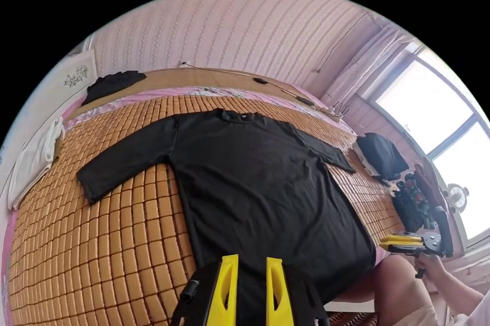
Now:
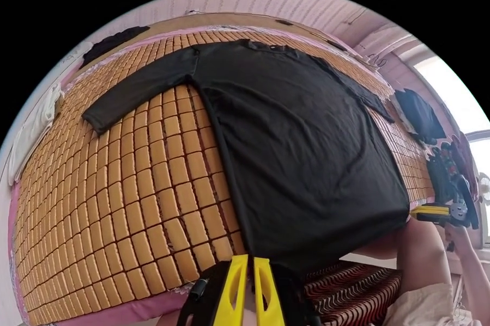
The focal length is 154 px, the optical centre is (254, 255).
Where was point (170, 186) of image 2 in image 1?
[150, 267]
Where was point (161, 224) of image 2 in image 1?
[143, 298]
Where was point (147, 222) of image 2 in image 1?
[132, 296]
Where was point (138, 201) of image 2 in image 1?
[124, 276]
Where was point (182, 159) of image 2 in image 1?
[160, 243]
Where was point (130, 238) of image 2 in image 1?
[117, 307]
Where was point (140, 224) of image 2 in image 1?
[125, 296]
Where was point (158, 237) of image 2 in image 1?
[140, 309]
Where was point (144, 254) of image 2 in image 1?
[129, 322]
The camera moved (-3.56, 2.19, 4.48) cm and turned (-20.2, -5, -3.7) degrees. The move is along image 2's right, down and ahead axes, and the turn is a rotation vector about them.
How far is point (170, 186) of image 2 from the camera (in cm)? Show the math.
In image 1: (150, 267)
Lens distortion: too large to triangulate
Depth by eye ≈ 17.6 cm
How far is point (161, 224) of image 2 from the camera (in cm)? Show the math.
In image 1: (143, 298)
Lens distortion: too large to triangulate
Depth by eye ≈ 17.7 cm
